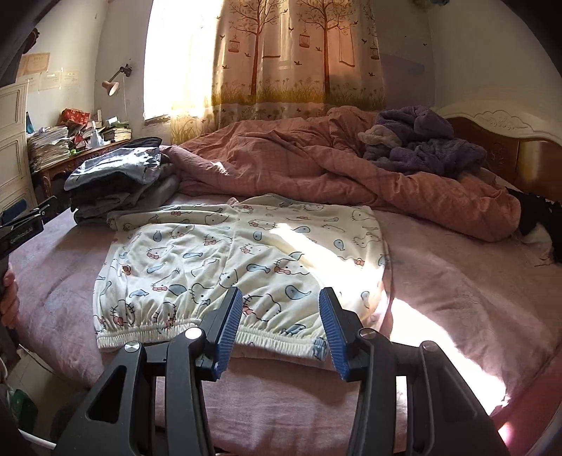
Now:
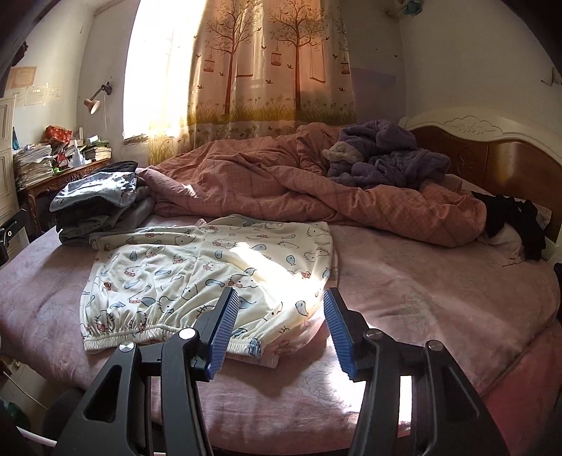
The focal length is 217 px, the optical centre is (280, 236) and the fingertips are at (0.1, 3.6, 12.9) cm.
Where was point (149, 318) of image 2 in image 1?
[180, 311]
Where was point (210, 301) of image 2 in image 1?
[256, 290]
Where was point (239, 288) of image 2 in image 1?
[287, 274]
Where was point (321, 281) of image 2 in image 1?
[378, 269]
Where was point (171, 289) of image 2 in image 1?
[205, 275]
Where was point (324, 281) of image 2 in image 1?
[381, 269]
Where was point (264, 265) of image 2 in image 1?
[311, 249]
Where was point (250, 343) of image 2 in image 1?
[315, 343]
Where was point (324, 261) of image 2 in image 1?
[377, 247]
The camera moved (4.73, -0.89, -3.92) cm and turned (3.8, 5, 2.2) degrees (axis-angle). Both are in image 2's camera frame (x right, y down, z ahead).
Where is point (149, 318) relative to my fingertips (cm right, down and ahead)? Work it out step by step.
Same point in image 1: (180, 311)
Lens distortion: too large to triangulate
Depth ≈ 22.2 cm
Right of the camera ≈ -16.5 cm
Down from the camera ≈ 10.3 cm
Offset = (right, down, depth) − fingertips = (-16.5, 10.3, 22.2) − (0.1, 3.6, 12.9) = (-16.6, 6.7, 9.3) cm
If I closed now, would that point be between the fingertips? no
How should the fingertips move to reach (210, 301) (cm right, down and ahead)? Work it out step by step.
Same point in image 1: (256, 290)
Lens distortion: too large to triangulate
Depth ≈ 26.4 cm
Right of the camera ≈ -9.2 cm
Down from the camera ≈ 8.4 cm
Offset = (right, down, depth) − fingertips = (-9.2, 8.4, 26.4) − (0.1, 3.6, 12.9) = (-9.3, 4.8, 13.5) cm
If I closed now, would that point be between the fingertips? no
